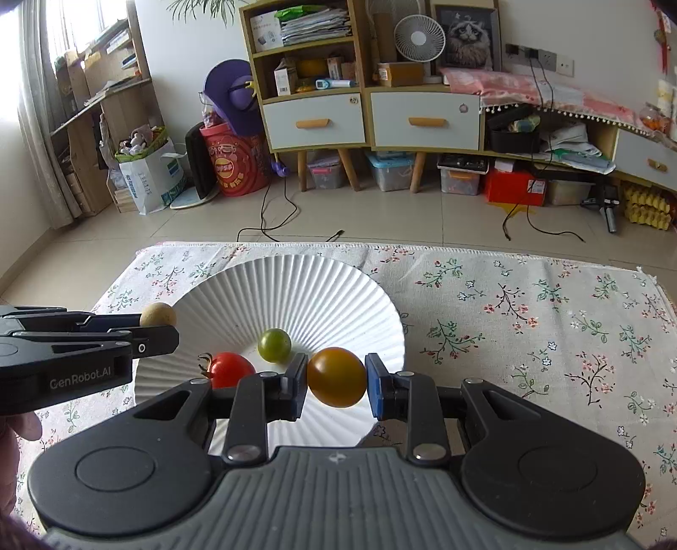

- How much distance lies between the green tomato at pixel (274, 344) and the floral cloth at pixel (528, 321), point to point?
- 224 millimeters
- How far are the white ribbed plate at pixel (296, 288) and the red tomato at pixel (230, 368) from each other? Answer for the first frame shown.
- 98 millimeters
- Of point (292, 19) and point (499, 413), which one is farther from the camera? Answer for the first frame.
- Point (292, 19)
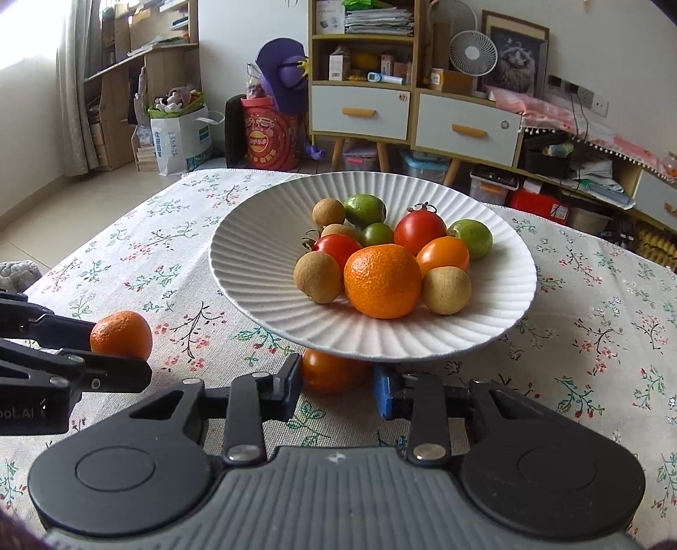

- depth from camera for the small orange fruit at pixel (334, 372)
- 143 millimeters
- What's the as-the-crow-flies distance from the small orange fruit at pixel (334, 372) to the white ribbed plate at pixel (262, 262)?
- 87 millimeters
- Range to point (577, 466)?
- 41 millimeters
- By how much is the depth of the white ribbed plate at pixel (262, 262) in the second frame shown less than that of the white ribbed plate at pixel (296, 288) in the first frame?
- 86 millimeters
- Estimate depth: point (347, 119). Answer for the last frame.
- 1024 millimeters
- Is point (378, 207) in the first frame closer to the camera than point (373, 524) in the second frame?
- No
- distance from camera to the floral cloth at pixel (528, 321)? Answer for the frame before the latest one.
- 248 millimeters
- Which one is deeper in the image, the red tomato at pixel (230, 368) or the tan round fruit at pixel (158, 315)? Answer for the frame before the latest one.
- The red tomato
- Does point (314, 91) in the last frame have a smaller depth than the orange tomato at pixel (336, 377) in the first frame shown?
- No
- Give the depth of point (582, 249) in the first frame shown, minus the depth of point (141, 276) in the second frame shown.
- 539 millimeters
